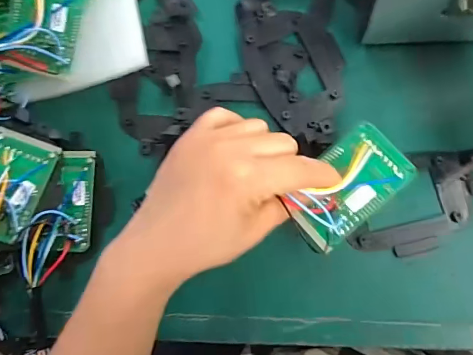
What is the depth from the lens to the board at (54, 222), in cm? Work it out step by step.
Edge pixels: (95, 153), (27, 287)
Actual span parallel to the image plane ≈ 11.8 cm
Span in pixels = √((95 − 27)² + (287 − 153)²) = 150 px
Focal length ≈ 410 px
Depth = focal length × actual span / span in pixels = 410 × 11.8 / 150 = 32.3 cm
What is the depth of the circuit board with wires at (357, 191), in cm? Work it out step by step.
Edge pixels: (298, 228), (393, 145)
Actual span parallel to the image plane ≈ 8.2 cm
Span in pixels = √((393 − 298)² + (228 − 145)²) = 126 px
Depth = focal length × actual span / span in pixels = 410 × 8.2 / 126 = 26.7 cm
